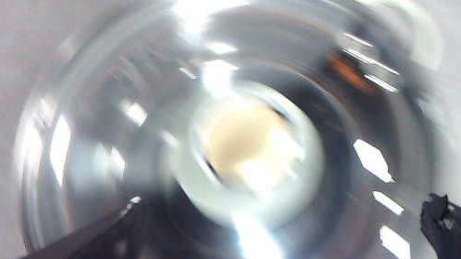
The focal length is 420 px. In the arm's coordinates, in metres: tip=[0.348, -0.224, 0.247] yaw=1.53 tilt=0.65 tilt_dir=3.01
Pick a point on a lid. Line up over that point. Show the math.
Lid: pixel (98, 135)
Spot straight below the gripper: (269, 235)
Error right in the picture: about -0.110 m
Error up in the picture: about 0.058 m
Picture right, in the arm's axes = (cos(yaw), sin(yaw)) = (cos(1.53), sin(1.53)) = (0.041, 0.999)
Picture up, in the arm's axes = (-sin(yaw), cos(yaw)) = (-0.999, 0.041)
Move = error right * picture right + error up * picture up = -0.110 * (0.041, 0.999) + 0.058 * (-0.999, 0.041) = (-0.062, -0.108) m
New position = tip + move = (0.348, -0.224) + (-0.062, -0.108) = (0.286, -0.332) m
Distance to move = sqrt((-0.062)^2 + (-0.108)^2) = 0.125 m
Lined up before moving (within 0.02 m)? 0.125 >= 0.02, so no
